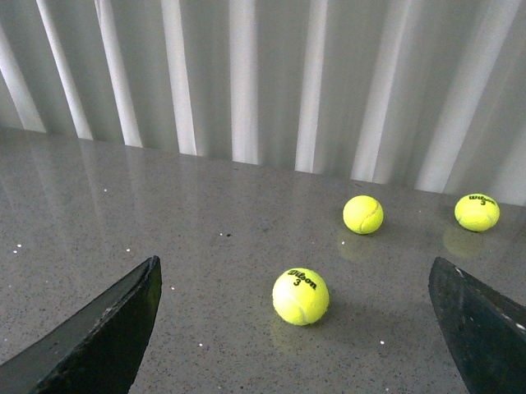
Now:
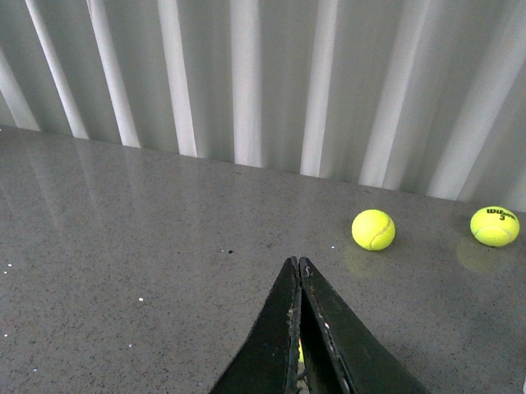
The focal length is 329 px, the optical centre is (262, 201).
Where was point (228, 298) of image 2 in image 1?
[226, 273]
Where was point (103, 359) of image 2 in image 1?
hidden
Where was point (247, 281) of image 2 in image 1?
[245, 259]
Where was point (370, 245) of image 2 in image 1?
[360, 227]
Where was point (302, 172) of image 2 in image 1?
[297, 168]
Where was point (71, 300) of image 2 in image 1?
[77, 275]
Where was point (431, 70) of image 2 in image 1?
[413, 69]
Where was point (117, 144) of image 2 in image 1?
[121, 143]
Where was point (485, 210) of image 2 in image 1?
[467, 197]
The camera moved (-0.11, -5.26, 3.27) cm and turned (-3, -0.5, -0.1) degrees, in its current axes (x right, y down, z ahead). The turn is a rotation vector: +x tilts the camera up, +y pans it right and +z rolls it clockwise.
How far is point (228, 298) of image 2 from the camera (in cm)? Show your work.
Match in image 1: (226, 273)
Lens distortion: small
With the camera's turn undone = (226, 273) rotated by (3, 0.5, 0.1) degrees = (229, 255)
Shift in y = 255 - 298 = -43 px
Pixels from centre = 255 - 201 = 54 px
Depth = (focal length · move down - pixels from centre · move ahead) / shift = (329 · (-5.26) - 54 · 3.27) / (-43) = (-1730.54 - 176.58) / (-43) = -1907.12 / (-43) = 44.4 cm
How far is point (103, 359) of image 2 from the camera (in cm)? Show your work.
Match in image 1: hidden, so can't triangulate
Depth ≈ 36.8 cm
